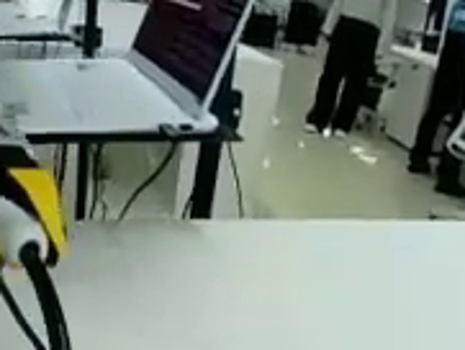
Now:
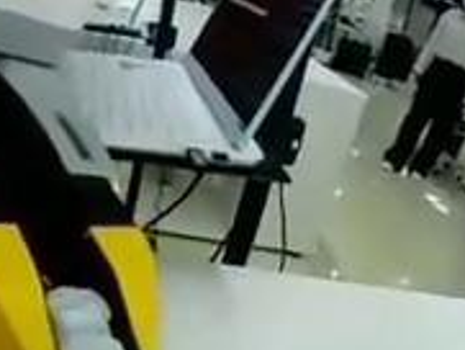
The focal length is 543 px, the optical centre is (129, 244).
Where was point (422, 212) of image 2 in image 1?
[350, 165]
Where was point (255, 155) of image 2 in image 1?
[212, 123]
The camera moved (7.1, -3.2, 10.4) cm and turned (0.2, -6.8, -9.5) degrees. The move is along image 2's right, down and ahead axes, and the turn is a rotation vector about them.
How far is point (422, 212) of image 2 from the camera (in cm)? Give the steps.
Same point in image 1: (350, 165)
Lens distortion: too large to triangulate
Depth by eye ≈ 306.7 cm
